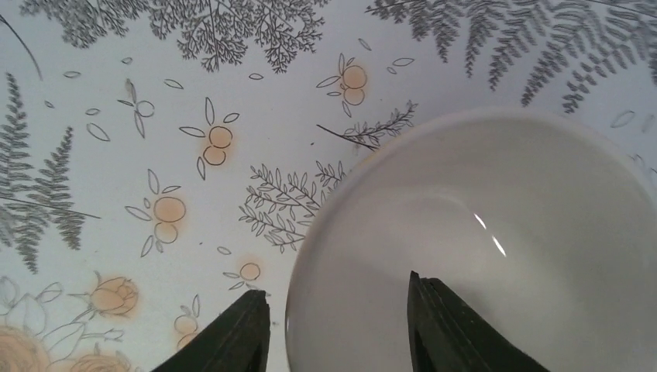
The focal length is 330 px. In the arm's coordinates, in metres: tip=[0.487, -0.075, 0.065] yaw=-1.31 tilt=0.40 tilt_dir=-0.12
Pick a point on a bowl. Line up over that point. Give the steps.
Bowl: pixel (500, 203)
Where the gripper would land: (325, 274)
Error right in the image ~ 0.068 m
Error up in the image ~ 0.025 m
Image right, in the arm's axes = (cos(yaw), sin(yaw)) = (cos(-1.31), sin(-1.31)) = (0.258, -0.966)
Image up, in the arm's axes = (-sin(yaw), cos(yaw)) = (0.966, 0.258)
Move = error right * image right + error up * image up = 0.068 * (0.258, -0.966) + 0.025 * (0.966, 0.258) = (0.042, -0.059) m
Target = tip + move = (0.487, -0.075) + (0.042, -0.059) = (0.529, -0.134) m
Length of the move = sqrt(0.042**2 + (-0.059)**2) = 0.072 m
Lined up to begin with (within 0.02 m)? 0.072 >= 0.02, so no
